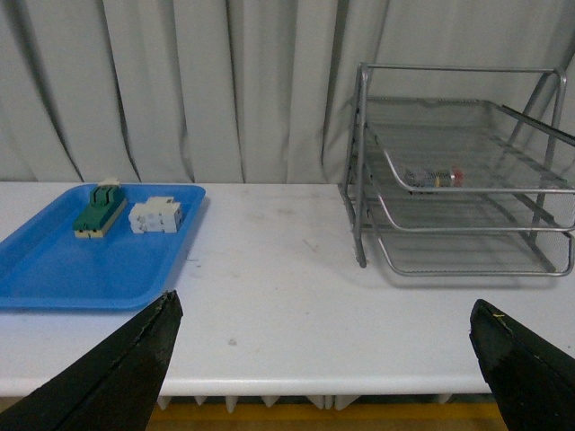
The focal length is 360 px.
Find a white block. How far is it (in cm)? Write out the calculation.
Position in the image: (154, 216)
Edges: (129, 214), (181, 214)
Size in pixels = 181 − 129 = 52 px
Actual size ≈ 8.3 cm
Distance from the camera = focal length × actual size ÷ size in pixels = 360 × 8.3 ÷ 52 = 57.5 cm
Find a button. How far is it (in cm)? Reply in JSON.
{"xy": [442, 178], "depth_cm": 50.7}
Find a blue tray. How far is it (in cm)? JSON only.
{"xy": [63, 270], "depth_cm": 52.5}
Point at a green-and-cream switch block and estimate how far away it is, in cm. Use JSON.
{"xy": [100, 211], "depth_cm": 60.8}
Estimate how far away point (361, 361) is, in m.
0.39
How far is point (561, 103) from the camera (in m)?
0.55
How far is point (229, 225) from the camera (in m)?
0.64
